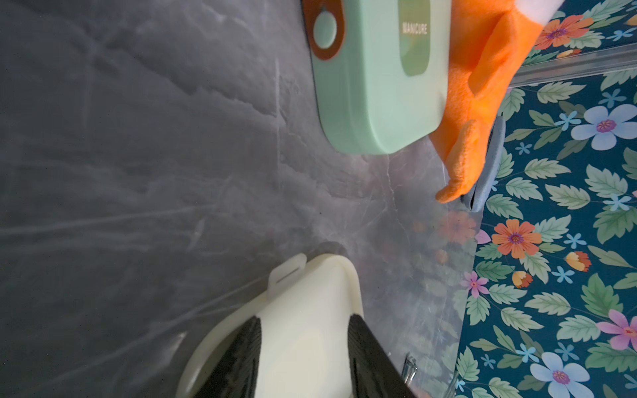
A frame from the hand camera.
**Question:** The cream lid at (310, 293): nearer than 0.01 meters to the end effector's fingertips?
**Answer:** no

